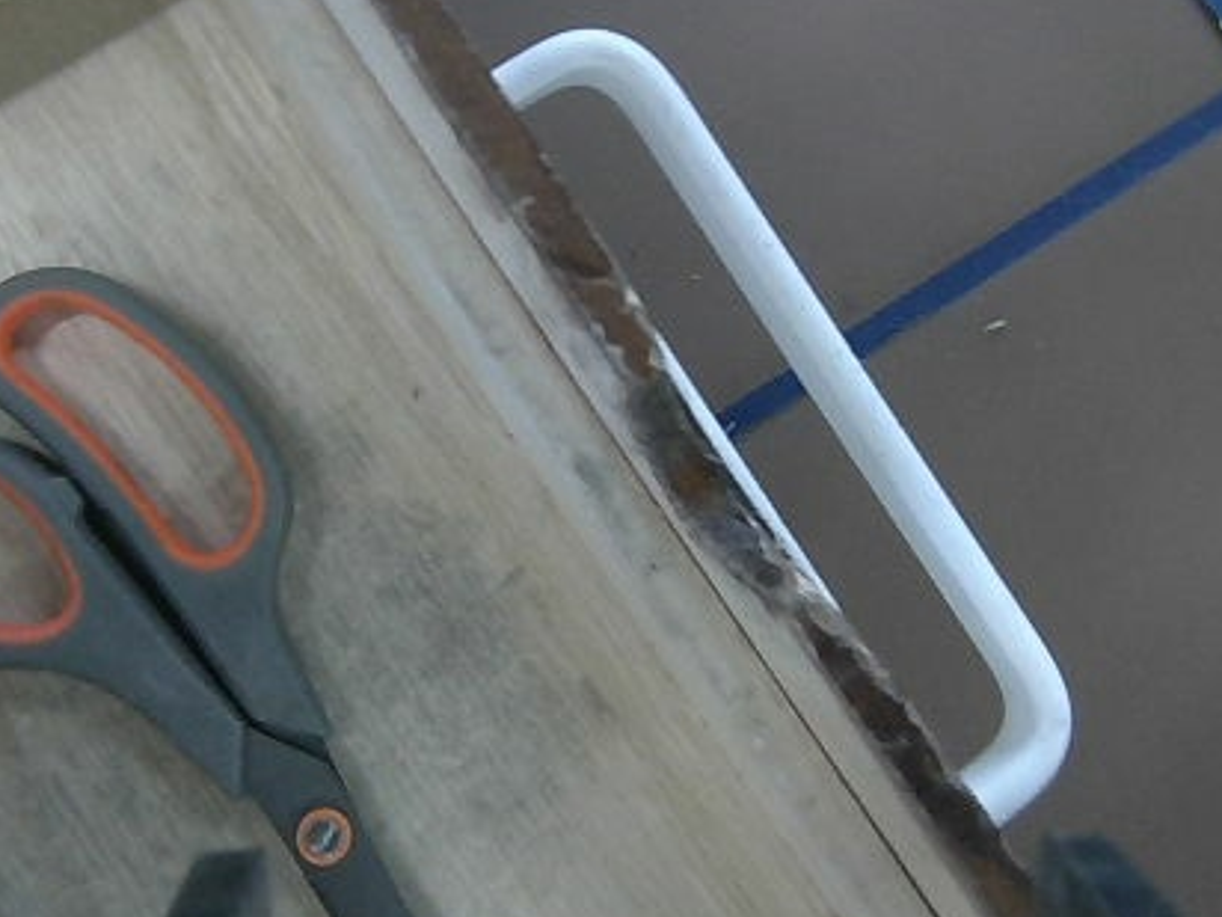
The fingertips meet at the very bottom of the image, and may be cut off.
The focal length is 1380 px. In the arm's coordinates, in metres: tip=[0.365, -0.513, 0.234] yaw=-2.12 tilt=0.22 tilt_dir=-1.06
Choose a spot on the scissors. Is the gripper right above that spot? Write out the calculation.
Scissors: at (164, 621)
Going straight down, the gripper lands at: (548, 729)
Gap right in the picture ≈ -0.073 m
Gap up in the picture ≈ 0.026 m
Picture right, in the arm's axes = (cos(yaw), sin(yaw)) = (cos(-2.12), sin(-2.12)) = (-0.522, -0.853)
Picture up, in the arm's axes = (-sin(yaw), cos(yaw)) = (0.853, -0.522)
Move = gap right × picture right + gap up × picture up = -0.073 × (-0.522, -0.853) + 0.026 × (0.853, -0.522) = (0.060, 0.049) m
Target = tip + move = (0.365, -0.513) + (0.060, 0.049) = (0.425, -0.464) m
Distance to move = √(0.060² + 0.049²) = 0.077 m
Lined up (within 0.02 m)? 0.077 ≥ 0.02, so no
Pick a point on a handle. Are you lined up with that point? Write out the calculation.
Handle: at (218, 586)
Going straight down, the gripper lands at: (548, 729)
Gap right in the picture ≈ -0.063 m
Gap up in the picture ≈ 0.032 m
Picture right, in the arm's axes = (cos(yaw), sin(yaw)) = (cos(-2.12), sin(-2.12)) = (-0.522, -0.853)
Picture up, in the arm's axes = (-sin(yaw), cos(yaw)) = (0.853, -0.522)
Move = gap right × picture right + gap up × picture up = -0.063 × (-0.522, -0.853) + 0.032 × (0.853, -0.522) = (0.060, 0.037) m
Target = tip + move = (0.365, -0.513) + (0.060, 0.037) = (0.425, -0.476) m
Distance to move = √(0.060² + 0.037²) = 0.070 m
Lined up (within 0.02 m)? 0.070 ≥ 0.02, so no
